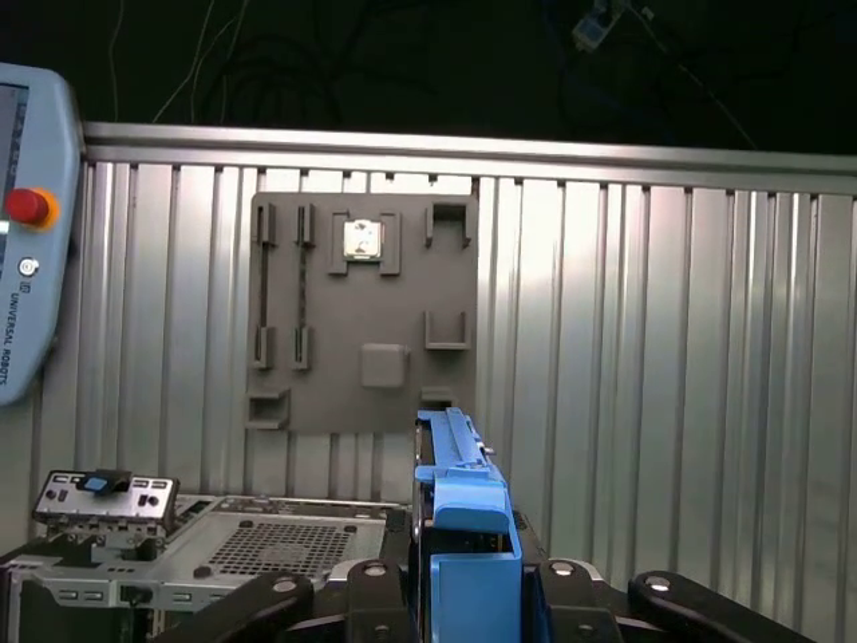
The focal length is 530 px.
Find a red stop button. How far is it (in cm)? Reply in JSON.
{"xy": [28, 208], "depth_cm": 43.5}
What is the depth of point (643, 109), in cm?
133.2
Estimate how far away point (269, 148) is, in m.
0.49
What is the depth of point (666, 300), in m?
0.49
